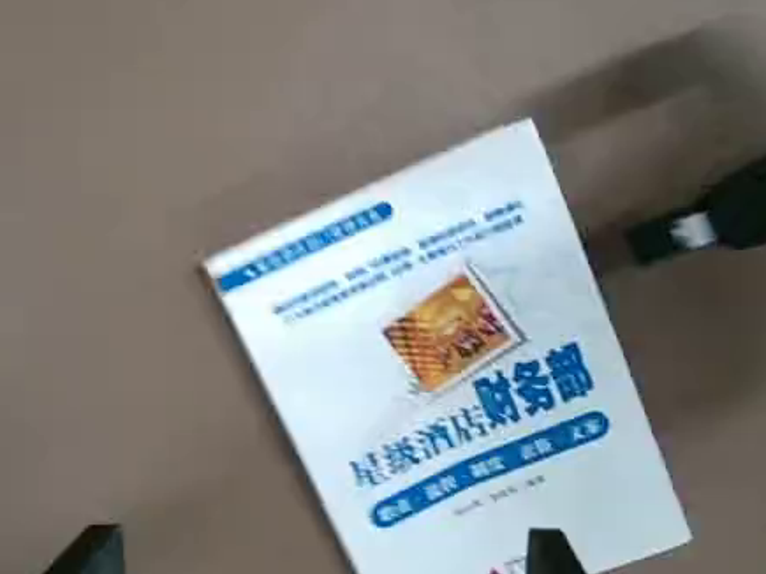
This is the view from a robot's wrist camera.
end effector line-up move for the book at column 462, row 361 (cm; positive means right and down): [5.4, -0.3]
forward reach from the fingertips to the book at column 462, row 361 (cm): 19.6
